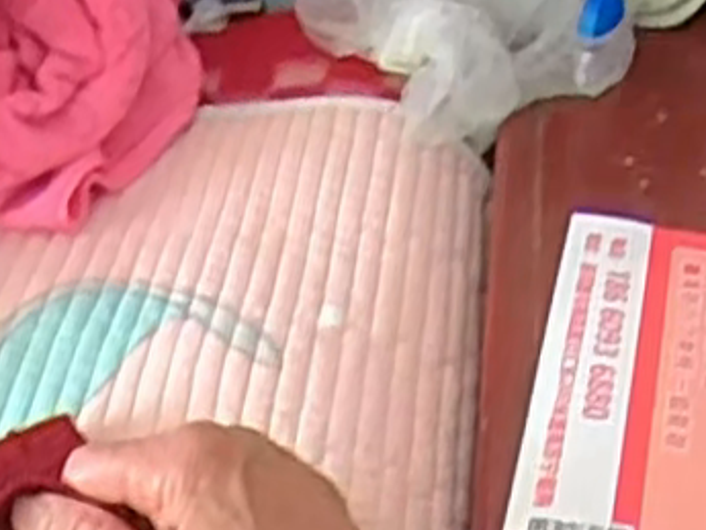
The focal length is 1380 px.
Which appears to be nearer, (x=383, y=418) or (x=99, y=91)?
(x=383, y=418)

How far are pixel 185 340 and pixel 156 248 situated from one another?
66mm

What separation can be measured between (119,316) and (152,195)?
8.3cm

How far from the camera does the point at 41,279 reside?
575 millimetres

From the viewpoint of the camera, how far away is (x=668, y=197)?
0.58 m

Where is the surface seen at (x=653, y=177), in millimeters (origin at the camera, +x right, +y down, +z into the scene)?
(130, -38, 589)

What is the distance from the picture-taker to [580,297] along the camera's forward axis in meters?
0.51

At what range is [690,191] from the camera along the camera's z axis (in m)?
0.58

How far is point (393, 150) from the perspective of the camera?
0.61 meters

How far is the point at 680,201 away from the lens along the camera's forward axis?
0.58 m

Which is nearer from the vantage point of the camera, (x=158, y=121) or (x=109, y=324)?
(x=109, y=324)

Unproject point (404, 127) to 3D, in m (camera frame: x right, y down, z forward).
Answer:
(0.023, -0.061, 0.613)

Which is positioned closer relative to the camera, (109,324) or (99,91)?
(109,324)

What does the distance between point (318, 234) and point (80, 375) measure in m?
0.12

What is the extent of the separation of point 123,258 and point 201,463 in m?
0.20

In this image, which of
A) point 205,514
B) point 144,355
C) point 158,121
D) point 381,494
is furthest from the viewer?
point 158,121

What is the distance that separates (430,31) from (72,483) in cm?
29.1

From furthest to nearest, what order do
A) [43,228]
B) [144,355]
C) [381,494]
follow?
[43,228]
[144,355]
[381,494]

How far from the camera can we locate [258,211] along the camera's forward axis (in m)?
0.58

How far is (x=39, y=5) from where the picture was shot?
2.005 ft

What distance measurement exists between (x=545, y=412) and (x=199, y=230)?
0.18m

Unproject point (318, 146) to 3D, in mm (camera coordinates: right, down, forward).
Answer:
(-16, -54, 623)

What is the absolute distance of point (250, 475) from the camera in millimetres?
391
